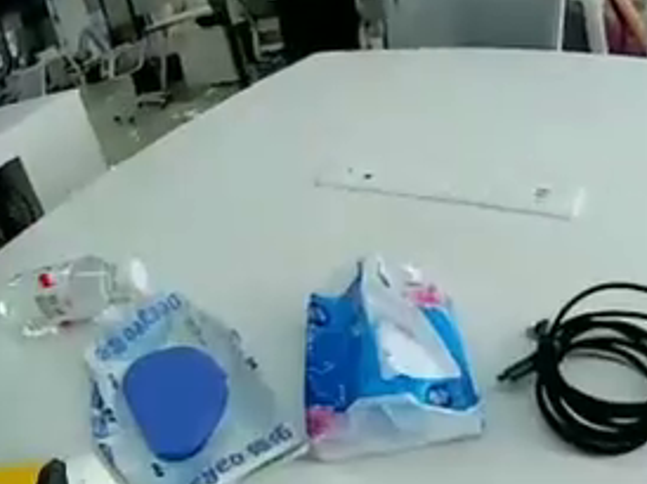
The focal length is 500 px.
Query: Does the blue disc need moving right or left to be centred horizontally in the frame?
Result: Right.
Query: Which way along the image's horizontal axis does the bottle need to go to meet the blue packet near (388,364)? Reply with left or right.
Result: Right.
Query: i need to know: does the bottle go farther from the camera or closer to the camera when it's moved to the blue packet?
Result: Closer.
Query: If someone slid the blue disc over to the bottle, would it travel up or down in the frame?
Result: Up.
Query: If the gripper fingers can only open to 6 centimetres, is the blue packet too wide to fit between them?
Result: Yep.
